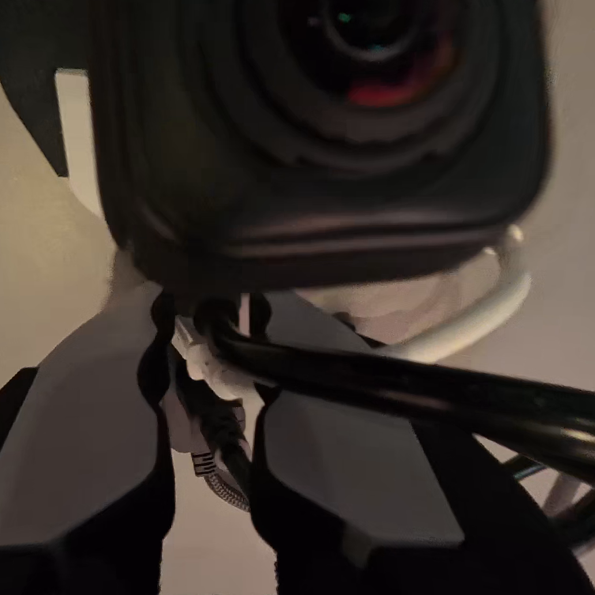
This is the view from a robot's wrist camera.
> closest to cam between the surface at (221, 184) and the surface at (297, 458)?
The surface at (221, 184)
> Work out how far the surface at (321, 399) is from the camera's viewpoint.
Approx. 8.5 centimeters
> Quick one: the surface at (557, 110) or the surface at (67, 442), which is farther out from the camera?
The surface at (557, 110)
